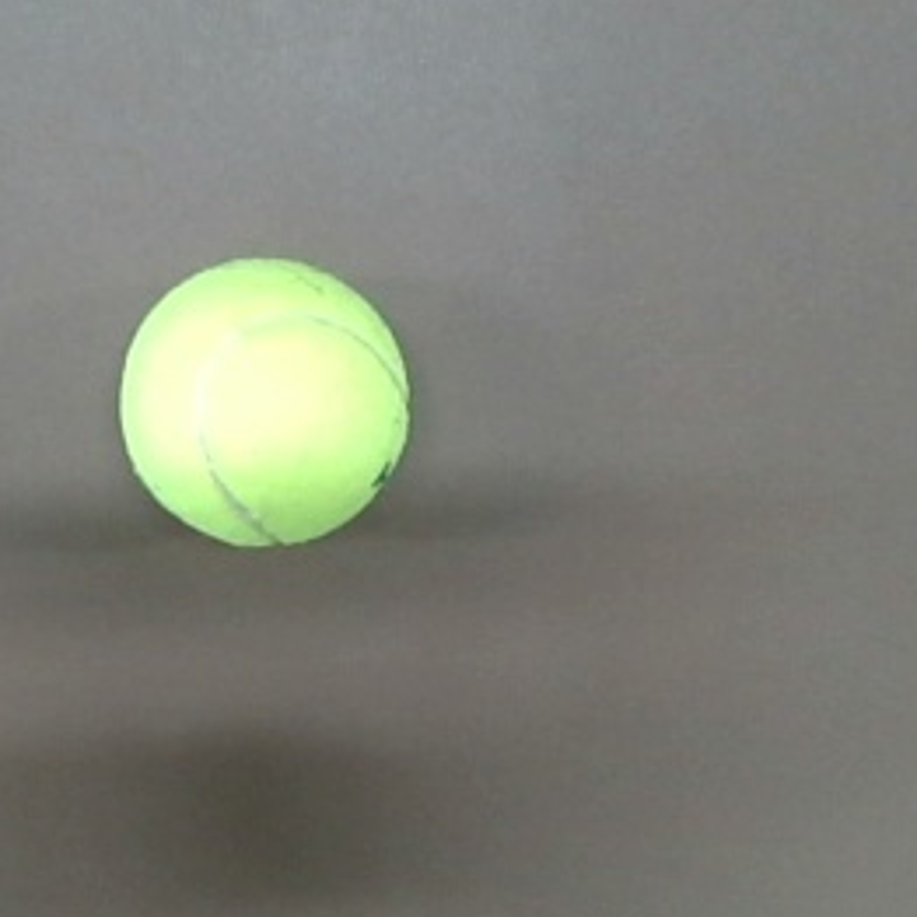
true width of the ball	6.5cm.
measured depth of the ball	29.4cm.
